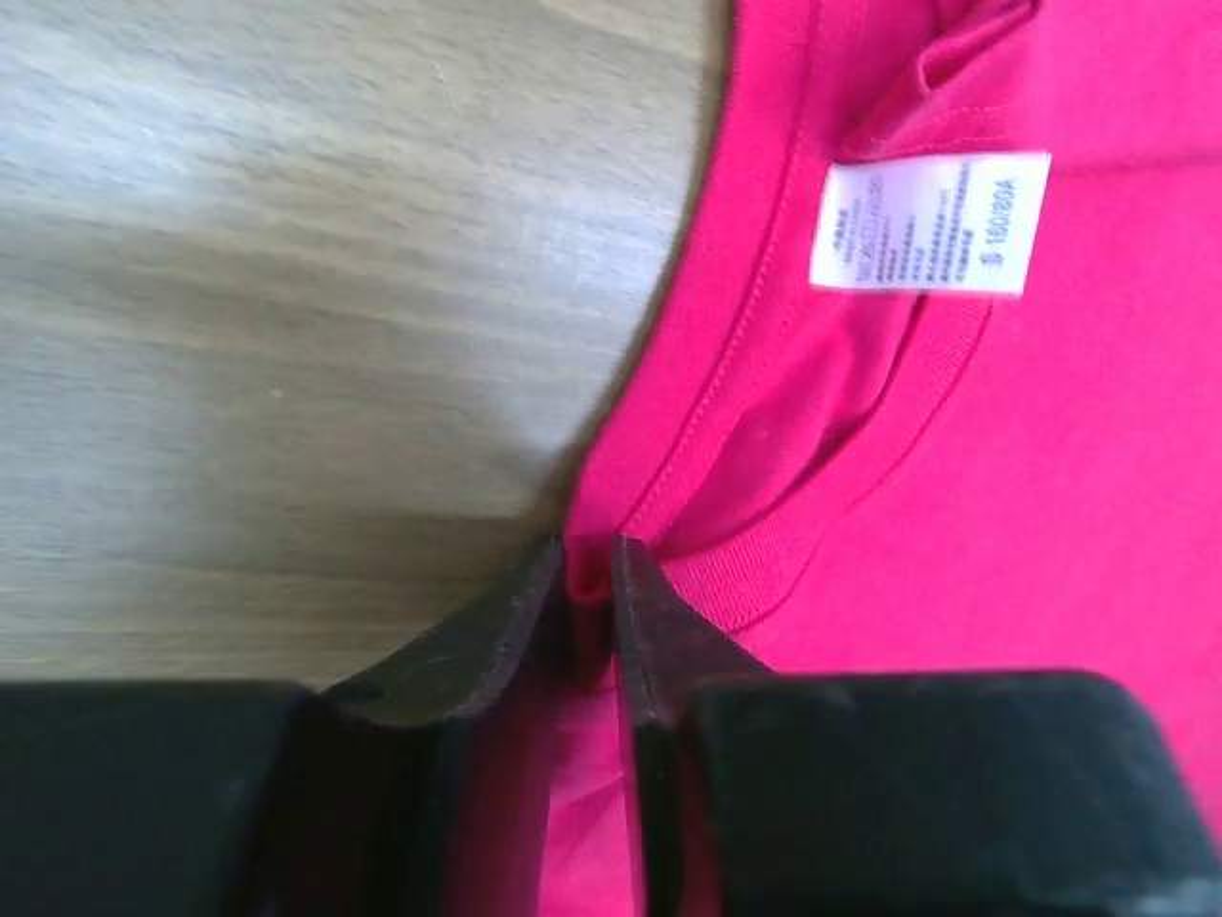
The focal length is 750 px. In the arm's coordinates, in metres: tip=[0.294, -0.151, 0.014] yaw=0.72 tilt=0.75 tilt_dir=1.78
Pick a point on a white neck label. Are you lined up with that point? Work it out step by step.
White neck label: at (927, 222)
Spot straight below the gripper: (587, 550)
Offset right in the image: about 0.060 m
Offset up in the image: about 0.062 m
Image right, in the arm's axes = (cos(yaw), sin(yaw)) = (cos(0.72), sin(0.72)) = (0.752, 0.659)
Image up, in the arm's axes = (-sin(yaw), cos(yaw)) = (-0.659, 0.752)
Move = offset right * image right + offset up * image up = 0.060 * (0.752, 0.659) + 0.062 * (-0.659, 0.752) = (0.004, 0.086) m
Goal = tip + move = (0.294, -0.151) + (0.004, 0.086) = (0.298, -0.065) m
Length of the move = sqrt(0.004^2 + 0.086^2) = 0.086 m
Lined up (within 0.02 m)? 0.086 >= 0.02, so no
